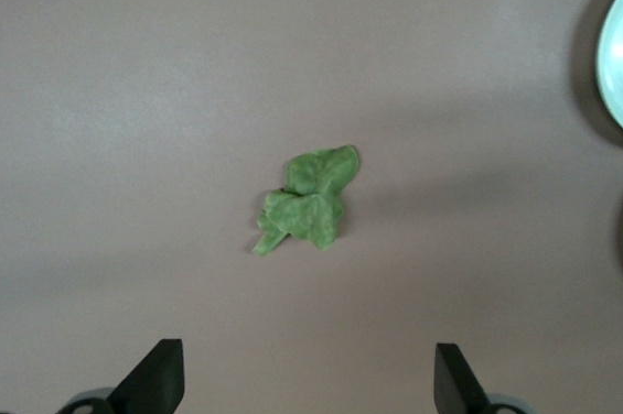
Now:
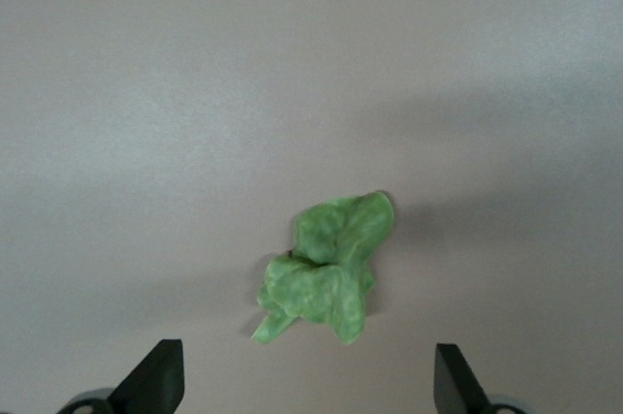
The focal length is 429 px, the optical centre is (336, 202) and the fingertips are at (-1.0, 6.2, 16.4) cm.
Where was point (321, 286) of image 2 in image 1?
[305, 210]
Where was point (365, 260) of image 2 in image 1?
[337, 195]
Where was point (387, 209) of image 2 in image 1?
[353, 157]
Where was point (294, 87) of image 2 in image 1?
[288, 67]
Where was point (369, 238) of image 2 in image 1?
[340, 176]
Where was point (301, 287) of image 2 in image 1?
[291, 211]
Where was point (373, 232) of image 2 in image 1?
[343, 172]
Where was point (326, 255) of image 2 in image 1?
[309, 189]
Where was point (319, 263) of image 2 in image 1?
[304, 194]
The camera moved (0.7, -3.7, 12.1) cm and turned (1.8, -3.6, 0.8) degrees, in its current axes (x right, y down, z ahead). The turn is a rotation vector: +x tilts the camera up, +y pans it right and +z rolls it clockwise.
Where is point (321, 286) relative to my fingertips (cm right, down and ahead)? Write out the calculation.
Same point in image 1: (305, 210)
Lens distortion: small
Without the rotation = (305, 210) rotated by (-1.8, 3.6, -0.8) degrees = (332, 224)
Parallax in y = 224 - 286 = -62 px
Pixels from centre = 224 - 202 = 22 px
Depth = (focal length * move down - pixels from centre * move ahead) / parallax = (429 * (-3.7) - 22 * 12.1) / (-62) = (-1587.3 - 266.2) / (-62) = -1853.5 / (-62) = 29.9 cm
Right of the camera = (x - centre x) * depth / focal length = (321 - 336) * 29.9 / 429 = -1.0 cm
Down from the camera = (y - centre y) * depth / focal length = (286 - 202) * 29.9 / 429 = 5.9 cm
From the fingertips = (right, down, depth) - fingertips = (-1.0, 5.9, 29.9) - (-1.0, 6.2, 16.4) = (0.0, -0.3, 13.5) cm
Is that point where the fingertips would close? no
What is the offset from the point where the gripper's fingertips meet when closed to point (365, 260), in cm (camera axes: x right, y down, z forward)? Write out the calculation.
Same point in image 1: (337, 195)
Lens distortion: small
Without the rotation = (337, 195) rotated by (-1.8, 3.6, -0.8) degrees = (364, 208)
Parallax in y = 208 - 260 = -52 px
Pixels from centre = 208 - 202 = 6 px
Depth = (focal length * move down - pixels from centre * move ahead) / parallax = (429 * (-3.7) - 6 * 12.1) / (-52) = (-1587.3 - 72.6) / (-52) = -1659.9 / (-52) = 31.9 cm
Right of the camera = (x - centre x) * depth / focal length = (365 - 336) * 31.9 / 429 = 2.2 cm
Down from the camera = (y - centre y) * depth / focal length = (260 - 202) * 31.9 / 429 = 4.3 cm
From the fingertips = (right, down, depth) - fingertips = (2.2, 4.3, 31.9) - (-1.0, 6.2, 16.4) = (3.2, -1.9, 15.5) cm
Is that point where the fingertips would close? no
